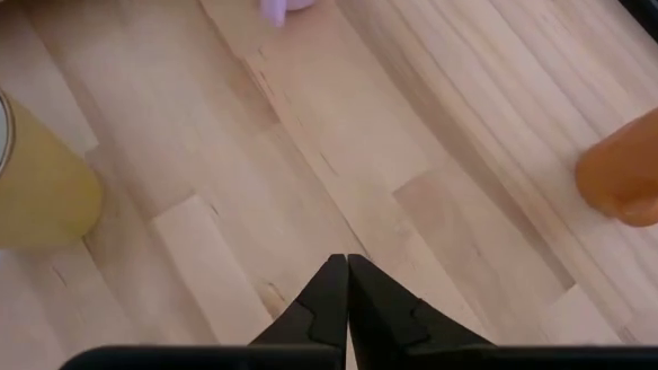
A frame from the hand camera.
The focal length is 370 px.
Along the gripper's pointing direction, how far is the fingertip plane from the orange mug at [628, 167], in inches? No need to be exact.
About 7 inches along the axis.
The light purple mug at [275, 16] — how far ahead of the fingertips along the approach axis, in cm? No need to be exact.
Around 28 centimetres to go.
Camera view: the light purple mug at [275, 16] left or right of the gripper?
For the light purple mug at [275, 16], it's left.
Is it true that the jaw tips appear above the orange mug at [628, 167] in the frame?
No.
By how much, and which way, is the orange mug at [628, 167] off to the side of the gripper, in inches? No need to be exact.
9 inches to the right, roughly.
